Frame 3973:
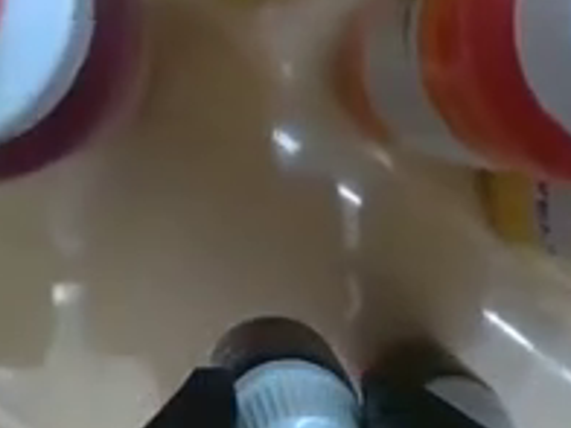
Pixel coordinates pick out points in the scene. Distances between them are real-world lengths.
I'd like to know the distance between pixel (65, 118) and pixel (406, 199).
About 0.101 m.
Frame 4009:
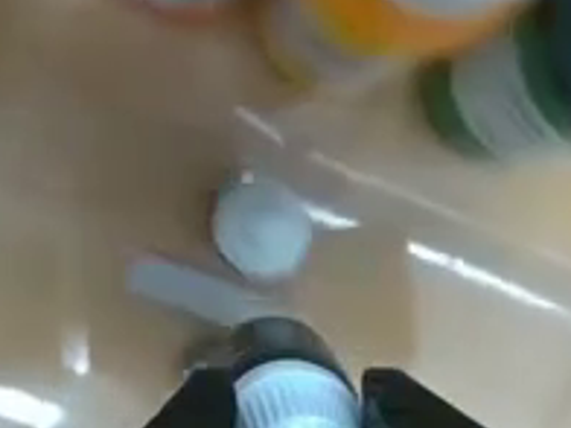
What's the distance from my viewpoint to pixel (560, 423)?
About 0.224 m.
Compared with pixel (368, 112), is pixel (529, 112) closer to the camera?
Yes.
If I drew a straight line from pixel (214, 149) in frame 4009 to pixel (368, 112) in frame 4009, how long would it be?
About 0.036 m.
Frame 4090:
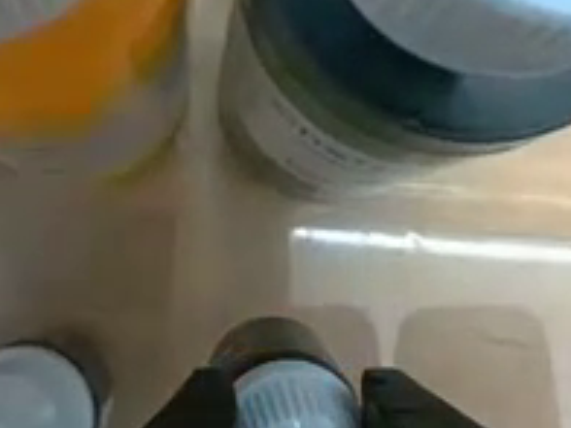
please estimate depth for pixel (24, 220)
About 0.147 m.
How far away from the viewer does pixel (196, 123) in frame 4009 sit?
About 0.212 m.
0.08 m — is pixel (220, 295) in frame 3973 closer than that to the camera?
No.
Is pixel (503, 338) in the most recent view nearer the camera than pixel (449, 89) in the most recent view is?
No.
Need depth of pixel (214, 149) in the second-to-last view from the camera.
About 0.212 m.
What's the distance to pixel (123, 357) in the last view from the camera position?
About 0.148 m.
